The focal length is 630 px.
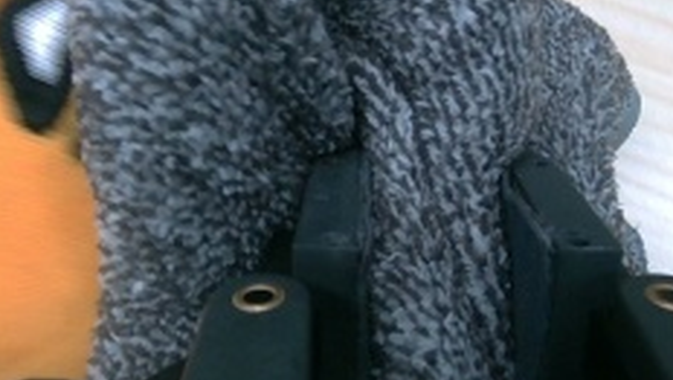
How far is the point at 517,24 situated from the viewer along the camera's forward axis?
0.312ft

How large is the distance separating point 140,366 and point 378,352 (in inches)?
1.34

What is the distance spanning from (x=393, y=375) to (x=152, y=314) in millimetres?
36

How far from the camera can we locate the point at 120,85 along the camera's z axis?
0.084m

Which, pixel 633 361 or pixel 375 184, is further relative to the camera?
pixel 375 184

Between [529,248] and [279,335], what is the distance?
0.109ft

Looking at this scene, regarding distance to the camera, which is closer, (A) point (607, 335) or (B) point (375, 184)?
(A) point (607, 335)

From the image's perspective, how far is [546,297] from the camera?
74 millimetres

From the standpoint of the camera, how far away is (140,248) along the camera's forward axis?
3.59 inches

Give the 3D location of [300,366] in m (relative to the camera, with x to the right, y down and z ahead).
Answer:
(-0.003, 0.017, 0.061)

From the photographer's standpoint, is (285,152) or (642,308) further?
(285,152)

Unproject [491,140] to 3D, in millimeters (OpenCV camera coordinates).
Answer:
(23, -7, 92)

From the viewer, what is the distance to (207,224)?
0.301 ft

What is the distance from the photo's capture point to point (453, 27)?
0.093m

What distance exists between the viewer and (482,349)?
0.275ft

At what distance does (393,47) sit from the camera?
0.308ft

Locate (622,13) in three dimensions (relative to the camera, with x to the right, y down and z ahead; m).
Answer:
(0.093, -0.057, 0.196)

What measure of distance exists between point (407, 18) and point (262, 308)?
4.9cm

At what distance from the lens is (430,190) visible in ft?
0.299

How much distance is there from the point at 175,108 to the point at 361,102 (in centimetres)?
2.7

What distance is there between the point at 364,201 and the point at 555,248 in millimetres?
26
